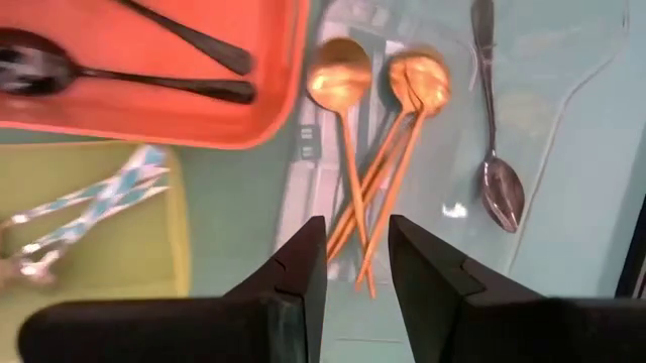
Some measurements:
Which is closer to the manipulator's fingertips, the yellow tray @ (126, 262) or the shiny silver spoon @ (503, 193)?
A) the yellow tray
B) the shiny silver spoon
A) the yellow tray
How much left-right adjustment before the fingers are lined up with the orange tray @ (106, 109)?
A) 14.8 centimeters right
B) 14.8 centimeters left
B) 14.8 centimeters left
How far into the scene is the orange tray @ (106, 109), counting from the camera?
A) 20.9 centimeters
B) 10.2 centimeters
C) 87.3 centimeters
D) 42.7 centimeters
A) 20.9 centimeters
